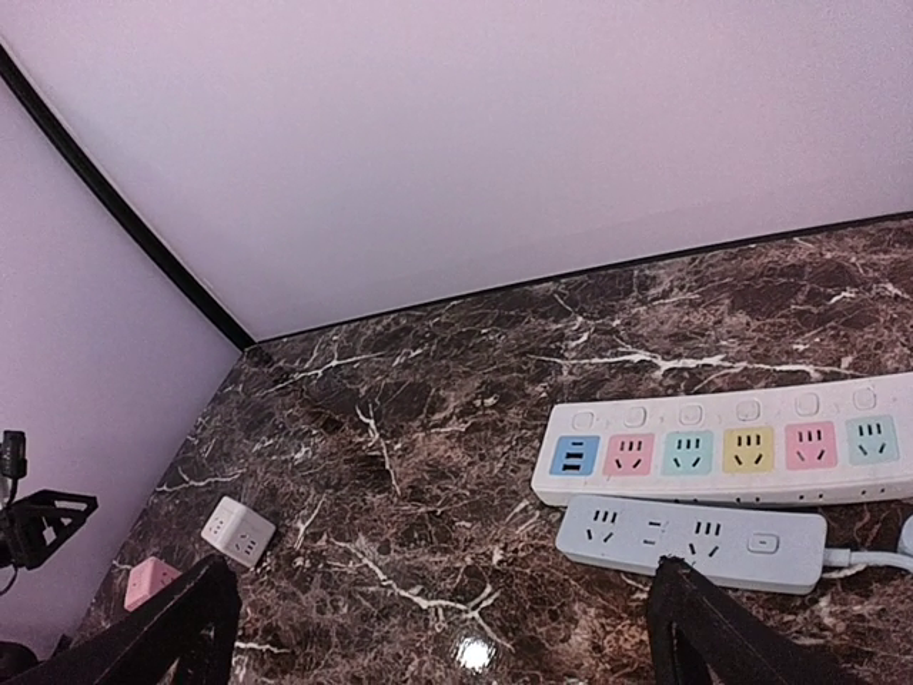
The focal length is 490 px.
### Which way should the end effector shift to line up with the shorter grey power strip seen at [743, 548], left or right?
right

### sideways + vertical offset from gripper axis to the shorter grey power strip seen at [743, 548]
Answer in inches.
right by 6.8 inches / down by 4.6 inches

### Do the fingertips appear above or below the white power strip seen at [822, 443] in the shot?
below

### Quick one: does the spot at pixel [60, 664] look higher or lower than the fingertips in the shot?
lower

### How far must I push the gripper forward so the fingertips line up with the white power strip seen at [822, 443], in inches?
4.9 inches

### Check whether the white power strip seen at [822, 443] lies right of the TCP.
yes

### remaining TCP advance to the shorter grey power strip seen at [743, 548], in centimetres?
9.4 centimetres

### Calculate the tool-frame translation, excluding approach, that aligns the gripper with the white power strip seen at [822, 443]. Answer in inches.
right by 9.2 inches / down by 2.7 inches

